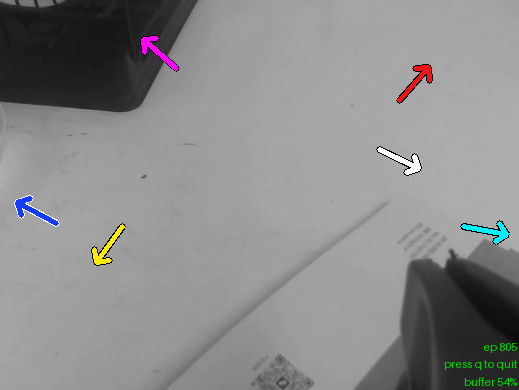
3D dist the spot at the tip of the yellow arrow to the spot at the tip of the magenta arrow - 20.1 cm
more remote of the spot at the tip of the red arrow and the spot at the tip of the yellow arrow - the spot at the tip of the red arrow
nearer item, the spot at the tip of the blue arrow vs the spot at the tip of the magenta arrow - the spot at the tip of the blue arrow
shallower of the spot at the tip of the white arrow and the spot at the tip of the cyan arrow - the spot at the tip of the cyan arrow
